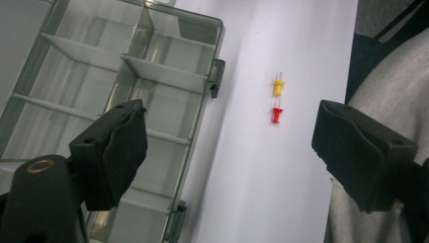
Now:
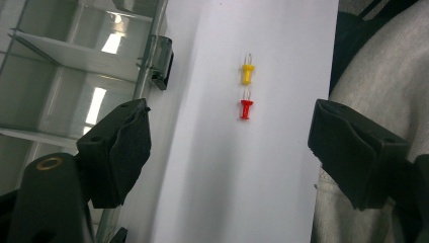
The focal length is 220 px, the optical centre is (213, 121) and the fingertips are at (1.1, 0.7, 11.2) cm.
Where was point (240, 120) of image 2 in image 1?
[271, 124]
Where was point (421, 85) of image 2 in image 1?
[425, 101]
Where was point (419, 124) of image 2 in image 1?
[421, 133]
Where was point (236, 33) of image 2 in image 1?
[270, 56]
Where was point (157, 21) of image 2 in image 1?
[218, 48]
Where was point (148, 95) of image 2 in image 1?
[205, 102]
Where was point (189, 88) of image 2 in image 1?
[233, 97]
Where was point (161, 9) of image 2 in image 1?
[221, 40]
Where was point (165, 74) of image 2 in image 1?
[220, 86]
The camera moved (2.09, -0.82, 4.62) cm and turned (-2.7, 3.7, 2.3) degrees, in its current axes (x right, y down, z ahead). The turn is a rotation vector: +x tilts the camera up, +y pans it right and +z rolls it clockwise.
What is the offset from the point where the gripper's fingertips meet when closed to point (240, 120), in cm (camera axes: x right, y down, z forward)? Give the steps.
Match in image 1: (271, 124)
Lens distortion: small
With the camera's turn undone = (271, 124) rotated by (2.7, -3.7, -2.3) degrees = (256, 112)
Shift in x = 256 - 240 = 16 px
Pixels from centre = 256 - 213 = 43 px
Depth = (focal length * move right - pixels from centre * move ahead) / shift = (220 * 2.09 - 43 * 4.62) / 16 = (459.8 - 198.66) / 16 = 261.14 / 16 = 16.3 cm
Right of the camera = (x - centre x) * depth / focal length = (240 - 213) * 16.3 / 220 = 2.0 cm
Down from the camera = (y - centre y) * depth / focal length = (120 - 121) * 16.3 / 220 = -0.1 cm
Offset = (right, down, depth) - fingertips = (2.0, -0.1, 16.3) - (1.1, 0.7, 11.2) = (0.9, -0.8, 5.1) cm
If I closed now, would that point be between the fingertips? no
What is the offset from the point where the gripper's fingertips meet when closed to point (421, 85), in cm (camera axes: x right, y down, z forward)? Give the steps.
Match in image 1: (425, 101)
Lens distortion: small
With the camera's turn undone = (425, 101) rotated by (2.7, -3.7, -2.3) degrees = (399, 84)
Shift in x = 399 - 421 = -22 px
Pixels from centre = 399 - 213 = 186 px
Depth = (focal length * move right - pixels from centre * move ahead) / shift = (220 * 2.09 - 186 * 4.62) / (-22) = (459.8 - 859.32) / (-22) = -399.52 / (-22) = 18.2 cm
Right of the camera ~ 17.4 cm
Down from the camera ~ -3.0 cm
Offset = (right, down, depth) - fingertips = (17.4, -3.0, 18.2) - (1.1, 0.7, 11.2) = (16.3, -3.7, 7.0) cm
If I closed now, would that point be between the fingertips? no
